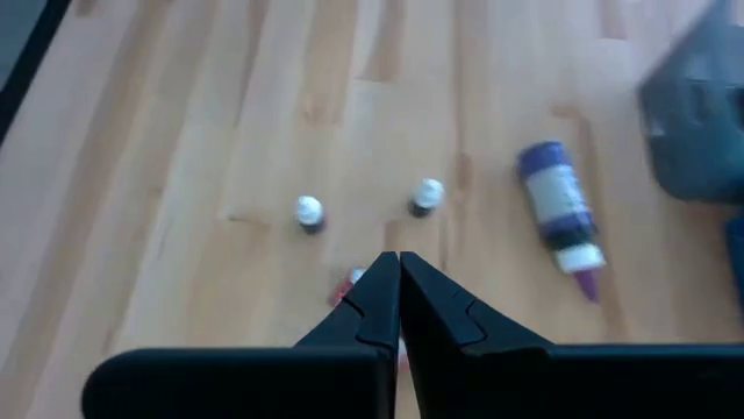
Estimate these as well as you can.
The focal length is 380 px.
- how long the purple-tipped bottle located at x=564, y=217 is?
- It's about 0.120 m long.
